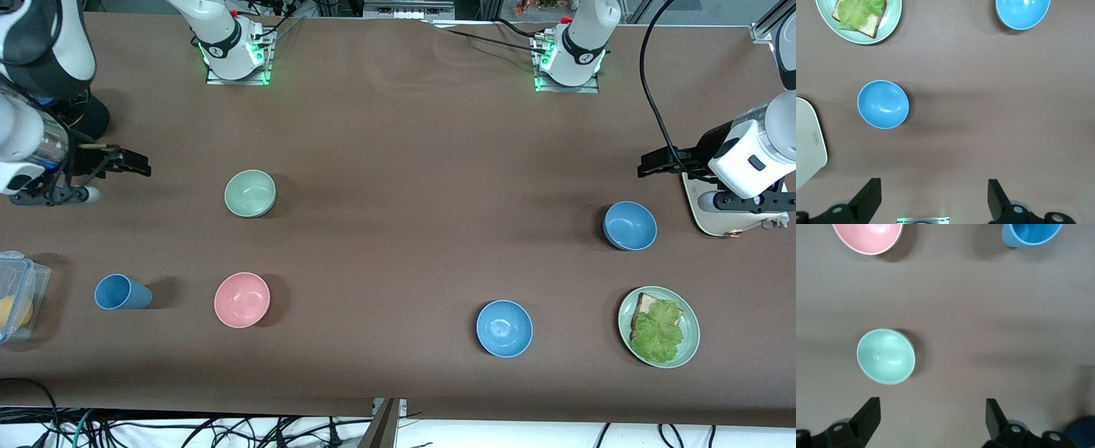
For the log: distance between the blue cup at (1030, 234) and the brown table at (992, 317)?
Estimated: 181 millimeters.
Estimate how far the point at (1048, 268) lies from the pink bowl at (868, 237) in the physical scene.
roughly 387 millimeters
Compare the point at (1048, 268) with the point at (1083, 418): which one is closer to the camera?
The point at (1048, 268) is the nearer one.
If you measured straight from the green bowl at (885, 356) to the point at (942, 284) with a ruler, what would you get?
228 millimeters
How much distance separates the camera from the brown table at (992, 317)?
Somewhere near 424 millimeters.
